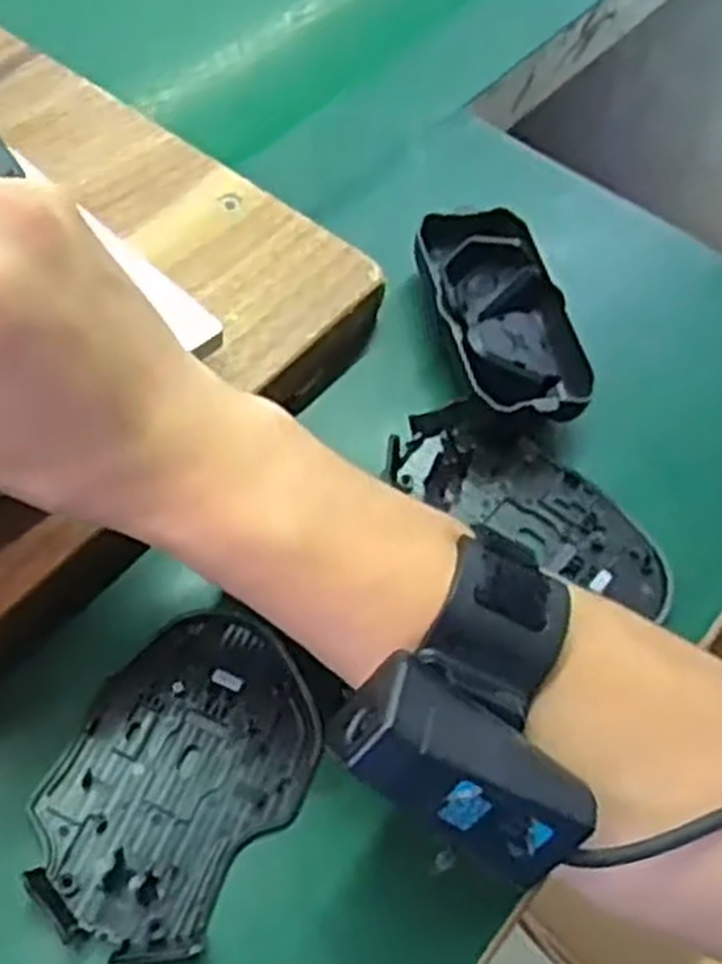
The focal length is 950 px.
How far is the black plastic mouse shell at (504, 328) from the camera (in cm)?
40.3
